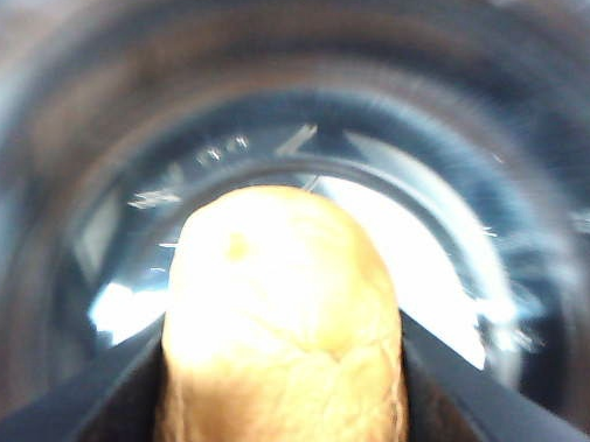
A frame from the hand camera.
> How far from the camera would you say the orange-brown potato at (285, 341) is? No need to be exact.
Looks like 92 millimetres.
> Say the depth of the point at (290, 269). No need to be exact.
Looks like 96 millimetres.
> From where this photo was taken, how far away is the point at (35, 54)? No need to be exact.
It's 127 millimetres away.
> What's the camera's distance to the point at (456, 390)? No need to be exact.
Roughly 88 millimetres.
> For this image, determine the depth of the point at (227, 232). No need to be exact.
It's about 101 millimetres away.
> Range to the point at (23, 400)? No need to be exact.
Roughly 154 millimetres.
> From the camera, how far is the point at (573, 11)? No need to be exact.
I'd say 129 millimetres.
